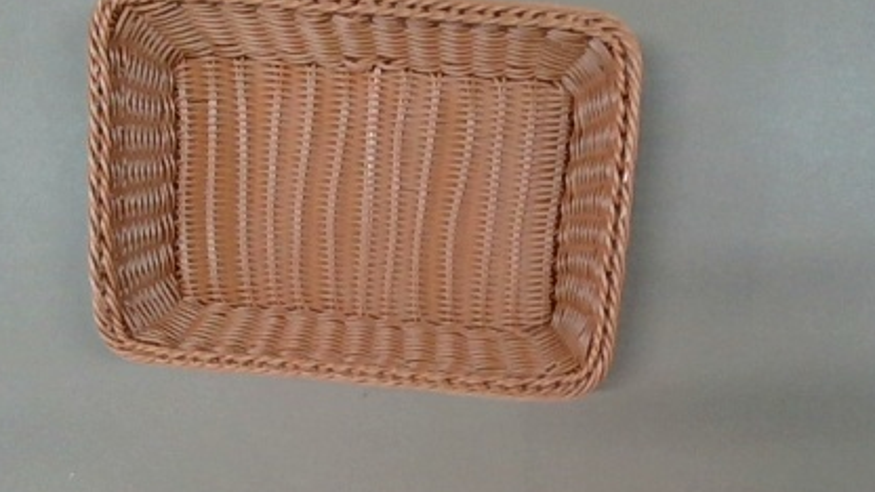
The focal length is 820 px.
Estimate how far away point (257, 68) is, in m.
0.56
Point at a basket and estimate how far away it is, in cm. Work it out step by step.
Pixel: (352, 183)
Edge pixels: (90, 163), (627, 209)
Span in pixels = √((627 - 90)² + (209 - 163)²) = 539 px
Real span ≈ 34.7 cm
Distance from the camera = focal length · real span / span in pixels = 820 · 34.7 / 539 = 52.8 cm
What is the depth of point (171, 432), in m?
0.62
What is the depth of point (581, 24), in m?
0.50
